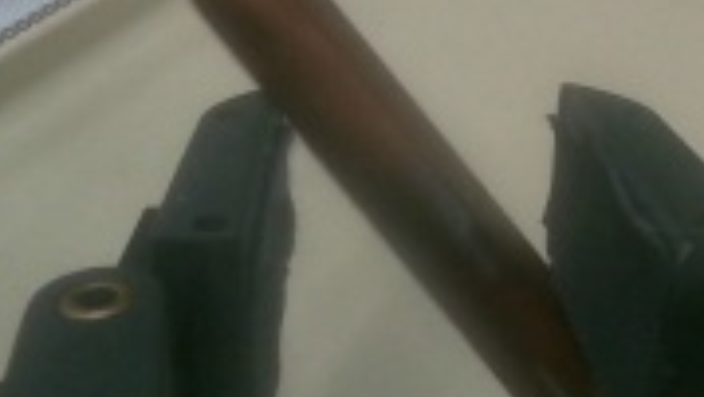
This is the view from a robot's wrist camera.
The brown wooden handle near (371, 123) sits 3in from the camera.
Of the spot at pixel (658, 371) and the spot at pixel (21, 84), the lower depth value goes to the spot at pixel (658, 371).
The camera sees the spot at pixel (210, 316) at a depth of 3in.
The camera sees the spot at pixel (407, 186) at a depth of 3in.
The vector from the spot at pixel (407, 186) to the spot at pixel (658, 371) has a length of 1in.
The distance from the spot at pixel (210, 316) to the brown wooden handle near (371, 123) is 1in.
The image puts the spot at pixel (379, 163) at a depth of 3in.
